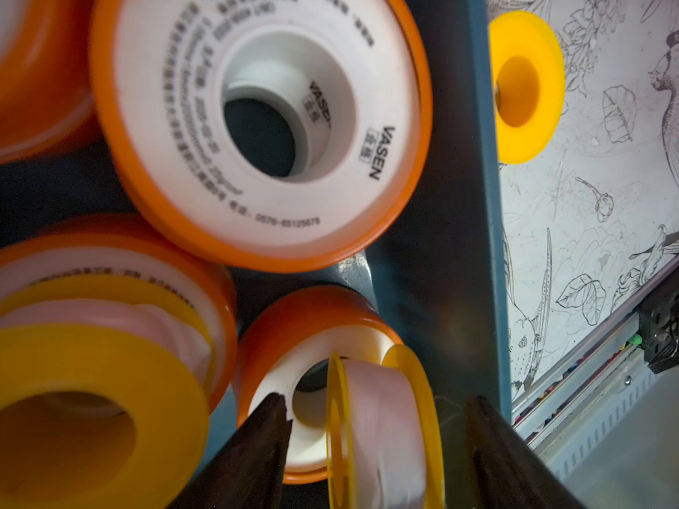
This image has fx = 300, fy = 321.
### Along the gripper's forward direction, how far do the fingertips have left to the orange white-faced spool at <310, 47>?
2.0 cm

### Is the orange white-faced spool at <310, 47> to your left, gripper-wise?
yes

### How big is the gap between the gripper tips and the small all-yellow tape spool at <45, 460>?
8.4 cm

### How far up or down in the gripper frame must the TCP shift to be aligned with the orange white-faced spool at <310, 47>?
9.4 cm up

